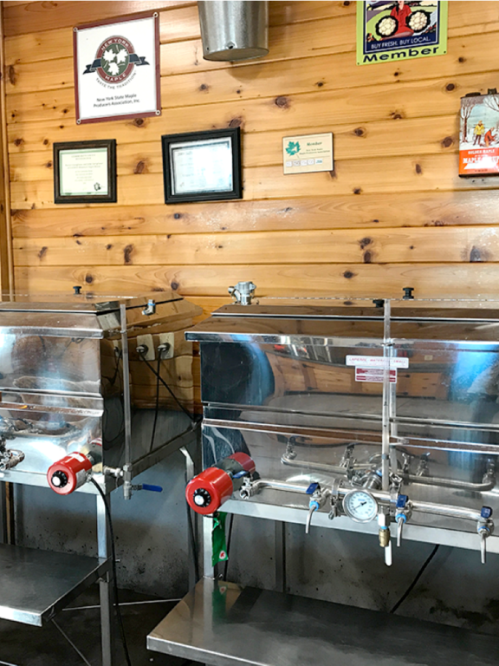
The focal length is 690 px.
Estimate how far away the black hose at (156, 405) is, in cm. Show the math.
Edge pixels: (158, 358), (151, 451)
Real size ≈ 29.8 cm
Size in pixels = √((158 - 151)² + (451 - 358)²) = 93 px
Distance = focal length × real size / size in pixels = 690 × 29.8 / 93 = 221.1 cm
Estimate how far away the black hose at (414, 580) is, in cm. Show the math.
Edge pixels: (439, 545), (392, 613)
Real size ≈ 27.7 cm
Size in pixels = √((439 - 392)² + (613 - 545)²) = 83 px
Distance = focal length × real size / size in pixels = 690 × 27.7 / 83 = 230.3 cm
